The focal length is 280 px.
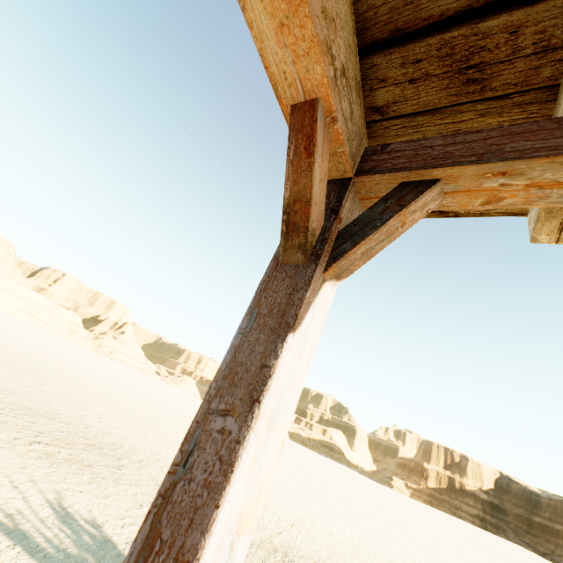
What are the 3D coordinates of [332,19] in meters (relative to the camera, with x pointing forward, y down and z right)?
(0.76, -0.71, 0.14)

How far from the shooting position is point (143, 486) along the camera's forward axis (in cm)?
636

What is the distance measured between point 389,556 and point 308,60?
14203 millimetres

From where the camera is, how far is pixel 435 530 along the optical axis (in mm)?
24719

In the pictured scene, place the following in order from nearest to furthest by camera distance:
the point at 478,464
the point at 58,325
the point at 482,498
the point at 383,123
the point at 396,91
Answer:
the point at 396,91, the point at 383,123, the point at 482,498, the point at 478,464, the point at 58,325

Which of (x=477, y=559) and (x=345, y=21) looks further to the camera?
(x=477, y=559)

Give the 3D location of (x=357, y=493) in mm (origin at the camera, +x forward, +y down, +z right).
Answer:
(26031, 19645, 7037)

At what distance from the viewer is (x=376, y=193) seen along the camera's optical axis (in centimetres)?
103

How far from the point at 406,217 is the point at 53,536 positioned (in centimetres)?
554

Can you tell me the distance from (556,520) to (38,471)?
100 metres

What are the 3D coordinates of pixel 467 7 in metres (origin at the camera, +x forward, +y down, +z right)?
(0.85, -0.83, 0.56)

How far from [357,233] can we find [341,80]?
46 centimetres

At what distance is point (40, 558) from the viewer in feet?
10.5

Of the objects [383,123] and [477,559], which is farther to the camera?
[477,559]

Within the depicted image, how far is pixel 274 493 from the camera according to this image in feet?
37.1

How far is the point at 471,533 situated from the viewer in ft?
150

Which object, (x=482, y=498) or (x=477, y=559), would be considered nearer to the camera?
(x=477, y=559)

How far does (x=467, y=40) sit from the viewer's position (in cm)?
89

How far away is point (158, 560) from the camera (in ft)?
1.81

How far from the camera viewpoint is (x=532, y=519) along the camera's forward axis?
212 feet

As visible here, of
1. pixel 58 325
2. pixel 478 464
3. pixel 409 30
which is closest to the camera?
pixel 409 30

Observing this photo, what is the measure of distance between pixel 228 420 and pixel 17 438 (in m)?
8.09

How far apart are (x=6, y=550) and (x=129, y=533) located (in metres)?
1.77
